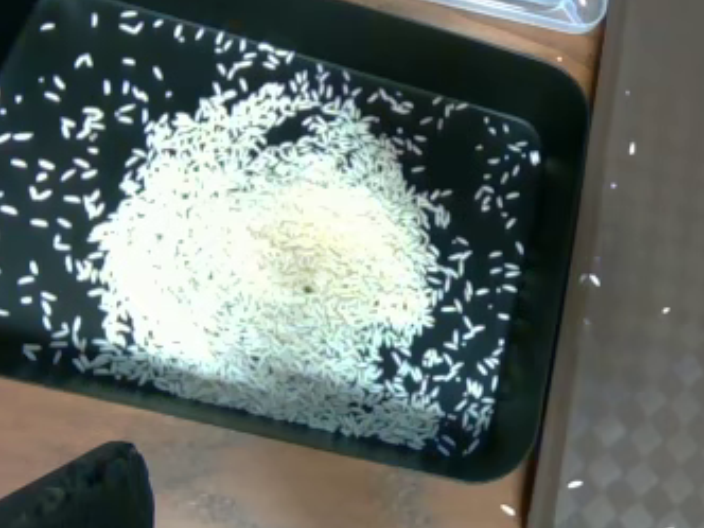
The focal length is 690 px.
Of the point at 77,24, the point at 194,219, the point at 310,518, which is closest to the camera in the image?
the point at 310,518

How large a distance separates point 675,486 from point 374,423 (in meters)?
0.139

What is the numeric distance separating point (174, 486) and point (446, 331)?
0.416 ft

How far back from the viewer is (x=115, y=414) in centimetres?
30.1

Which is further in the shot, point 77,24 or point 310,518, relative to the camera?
point 77,24

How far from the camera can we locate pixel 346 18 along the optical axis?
318 mm

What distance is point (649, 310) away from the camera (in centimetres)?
31.5

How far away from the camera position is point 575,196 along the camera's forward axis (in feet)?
0.957

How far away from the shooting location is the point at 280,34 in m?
0.335

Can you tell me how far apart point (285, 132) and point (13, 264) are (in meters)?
0.125

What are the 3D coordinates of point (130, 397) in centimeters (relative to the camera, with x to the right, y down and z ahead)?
(-8.0, 4.9, 27.5)

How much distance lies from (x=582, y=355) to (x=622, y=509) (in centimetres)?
6.9

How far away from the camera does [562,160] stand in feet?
1.080

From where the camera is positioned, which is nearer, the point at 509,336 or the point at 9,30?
the point at 509,336

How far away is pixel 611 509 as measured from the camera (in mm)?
292

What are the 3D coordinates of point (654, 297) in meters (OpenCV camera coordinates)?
(0.146, 0.017, 0.316)

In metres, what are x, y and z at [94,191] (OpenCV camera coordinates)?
(-0.109, -0.032, 0.319)

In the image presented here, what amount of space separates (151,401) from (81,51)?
168mm

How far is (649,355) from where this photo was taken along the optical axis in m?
0.309

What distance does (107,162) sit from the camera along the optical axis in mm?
323

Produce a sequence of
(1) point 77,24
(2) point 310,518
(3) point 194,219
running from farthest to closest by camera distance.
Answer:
(1) point 77,24 → (3) point 194,219 → (2) point 310,518

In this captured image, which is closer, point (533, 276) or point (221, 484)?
point (221, 484)

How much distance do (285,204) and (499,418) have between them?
0.441ft
